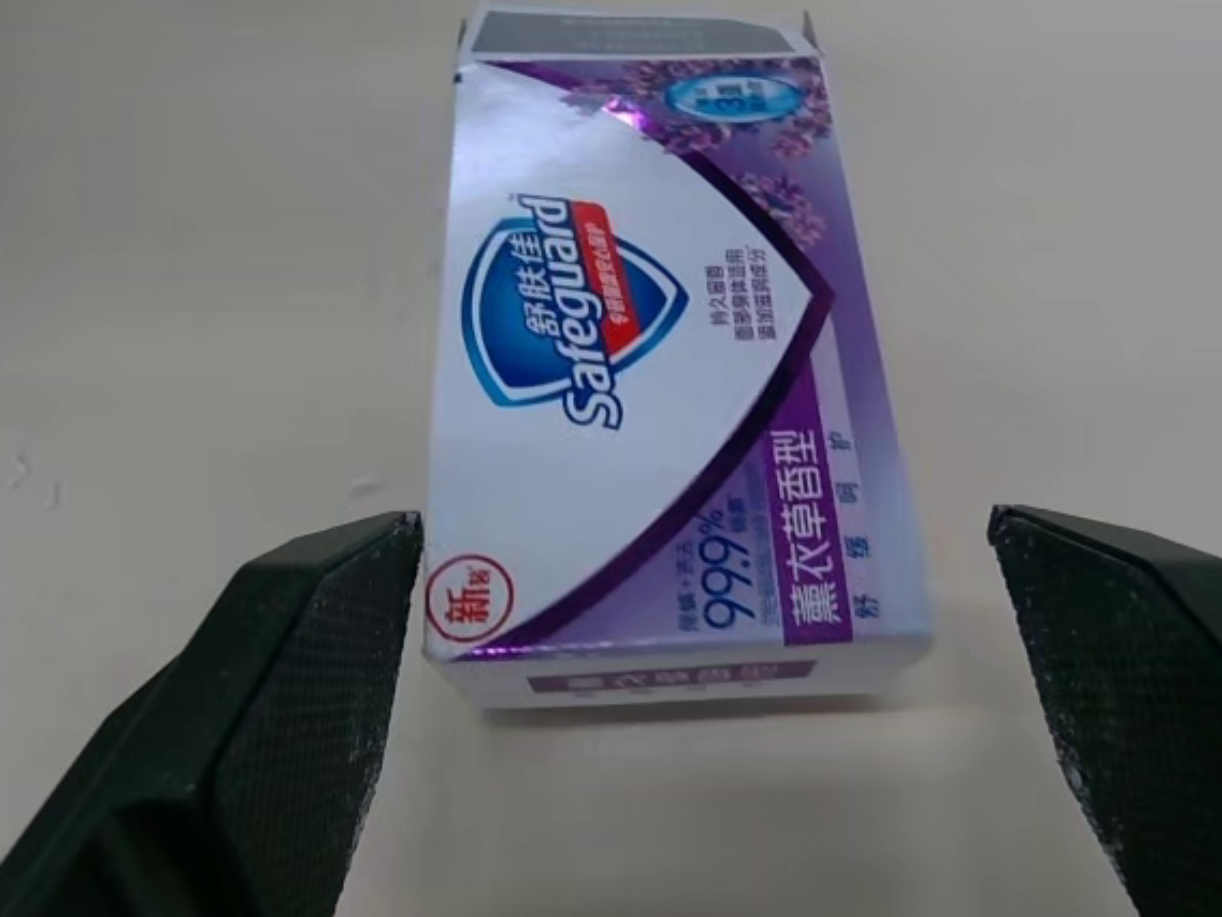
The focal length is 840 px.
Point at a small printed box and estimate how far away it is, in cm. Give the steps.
Position in the image: (673, 512)
Edge pixels: (439, 357), (879, 357)
Apparent size = 879 - 439 = 440 px
Actual size ~ 5.7 cm
Depth = focal length * actual size / apparent size = 840 * 5.7 / 440 = 10.9 cm
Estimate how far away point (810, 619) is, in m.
0.095
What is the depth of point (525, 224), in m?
0.119
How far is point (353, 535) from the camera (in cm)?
9.3
